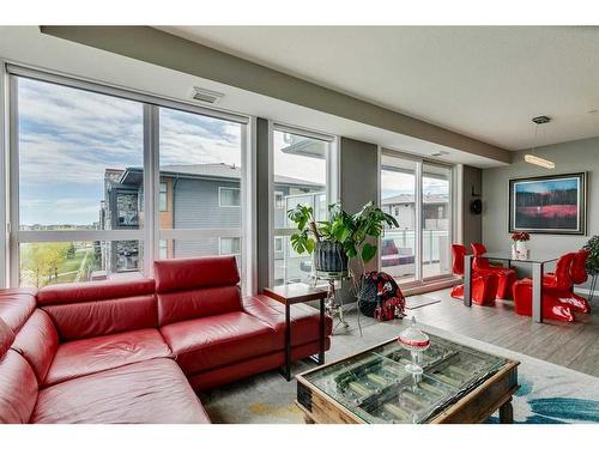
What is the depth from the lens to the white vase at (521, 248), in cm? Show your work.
Opposite edges: (522, 240), (522, 259)
Actual span across the view ≈ 24.4 cm
Apparent span = 259 - 240 = 19 px
Focal length ≈ 290 px
Depth = focal length × actual span / apparent span = 290 × 24.4 / 19 = 372.4 cm
